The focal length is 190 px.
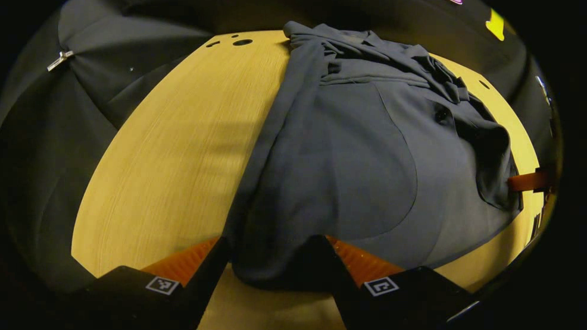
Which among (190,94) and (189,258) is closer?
(189,258)

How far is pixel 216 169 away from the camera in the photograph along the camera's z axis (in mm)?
180

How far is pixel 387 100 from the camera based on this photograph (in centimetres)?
23.1

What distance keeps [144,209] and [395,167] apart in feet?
0.876

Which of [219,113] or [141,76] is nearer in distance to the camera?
[219,113]

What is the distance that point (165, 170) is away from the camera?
17.7cm

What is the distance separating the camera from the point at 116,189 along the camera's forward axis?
0.528 ft

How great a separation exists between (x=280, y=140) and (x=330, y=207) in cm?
8.5

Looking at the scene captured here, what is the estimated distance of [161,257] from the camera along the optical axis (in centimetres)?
12.6

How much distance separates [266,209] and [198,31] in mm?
662

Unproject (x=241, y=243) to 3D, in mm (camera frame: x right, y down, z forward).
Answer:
(-41, 73, 139)

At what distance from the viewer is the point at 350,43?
27.8cm

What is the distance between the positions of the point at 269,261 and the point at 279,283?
0.89 inches

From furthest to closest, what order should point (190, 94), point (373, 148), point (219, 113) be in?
1. point (190, 94)
2. point (219, 113)
3. point (373, 148)

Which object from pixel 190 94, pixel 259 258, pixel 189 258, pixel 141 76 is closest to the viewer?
pixel 189 258

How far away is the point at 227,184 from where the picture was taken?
17.1cm

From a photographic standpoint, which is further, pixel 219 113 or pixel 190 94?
pixel 190 94

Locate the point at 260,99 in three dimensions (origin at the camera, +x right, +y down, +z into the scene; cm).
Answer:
(-4.3, -10.0, 24.0)

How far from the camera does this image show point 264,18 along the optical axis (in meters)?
0.395

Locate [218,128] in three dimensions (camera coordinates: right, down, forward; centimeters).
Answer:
(-8.9, -4.9, 21.1)

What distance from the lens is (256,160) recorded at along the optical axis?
0.561 feet

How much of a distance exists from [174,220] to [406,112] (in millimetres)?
309

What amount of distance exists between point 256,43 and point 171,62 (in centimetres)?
32.4
